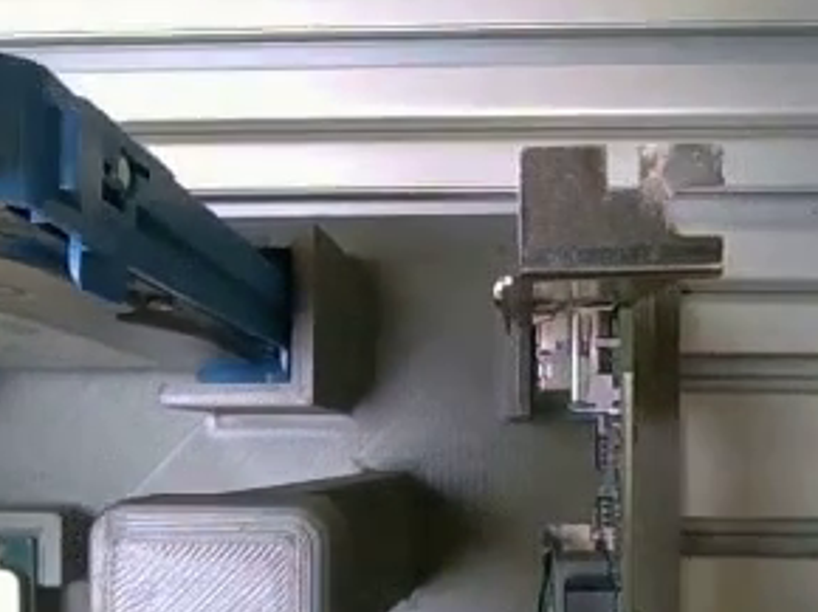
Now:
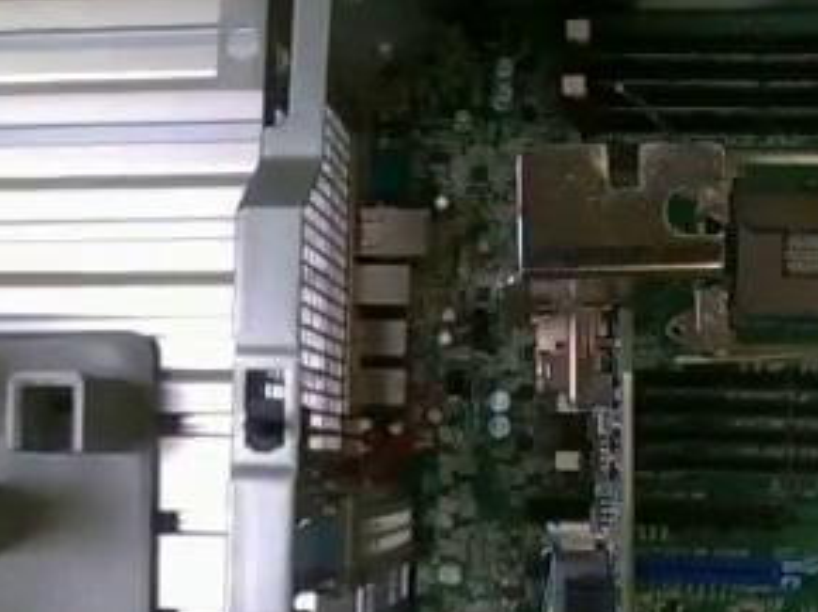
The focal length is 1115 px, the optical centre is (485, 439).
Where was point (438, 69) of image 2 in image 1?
out of view
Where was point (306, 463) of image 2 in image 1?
out of view
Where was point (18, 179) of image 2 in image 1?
out of view
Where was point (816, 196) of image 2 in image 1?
out of view
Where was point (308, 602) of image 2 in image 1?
out of view
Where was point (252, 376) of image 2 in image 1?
out of view
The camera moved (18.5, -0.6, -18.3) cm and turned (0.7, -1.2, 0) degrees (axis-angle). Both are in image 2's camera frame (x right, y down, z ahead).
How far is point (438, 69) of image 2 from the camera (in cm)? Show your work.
Same point in image 1: out of view, so can't triangulate
Depth by eye ≈ 41.9 cm
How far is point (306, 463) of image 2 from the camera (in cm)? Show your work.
Same point in image 1: out of view, so can't triangulate
Depth by eye ≈ 28.2 cm
